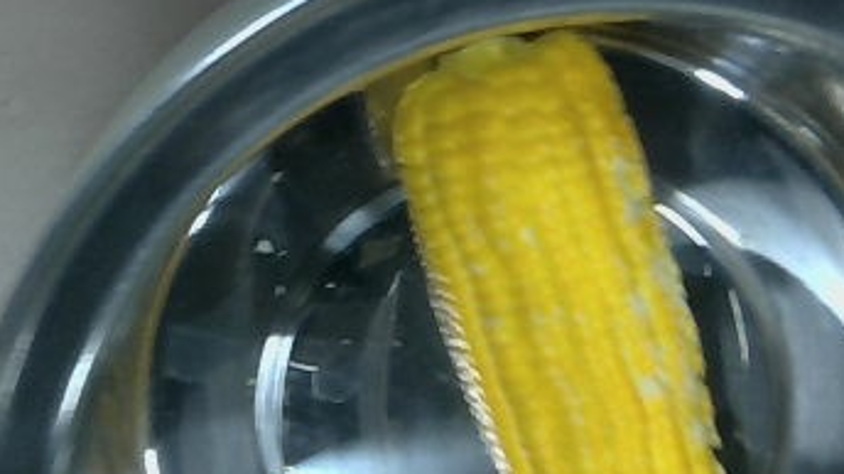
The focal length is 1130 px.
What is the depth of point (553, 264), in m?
0.237
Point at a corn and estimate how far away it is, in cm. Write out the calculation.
Location: (567, 325)
Edges: (473, 410), (697, 343)
Size in pixels = √((697 - 473)² + (410 - 343)²) = 234 px
Physical size ≈ 5.0 cm
Distance from the camera = focal length · physical size / size in pixels = 1130 · 5.0 / 234 = 24.1 cm
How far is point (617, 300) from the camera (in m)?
0.237
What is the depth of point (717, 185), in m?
0.272
